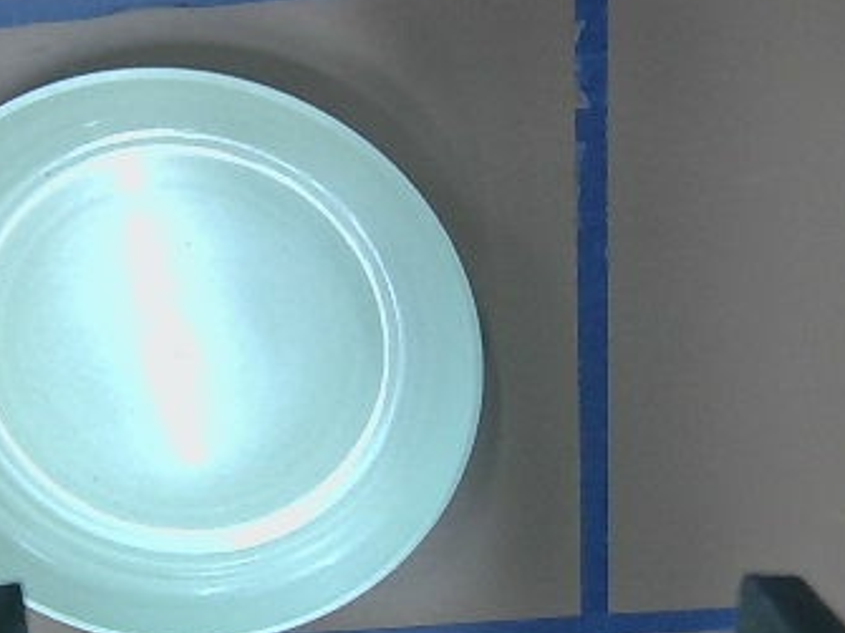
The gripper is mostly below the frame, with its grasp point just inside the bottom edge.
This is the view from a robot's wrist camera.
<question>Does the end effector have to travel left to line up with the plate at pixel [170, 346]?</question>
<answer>yep</answer>
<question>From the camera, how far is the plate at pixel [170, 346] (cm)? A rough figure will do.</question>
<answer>Estimated at 39 cm.</answer>
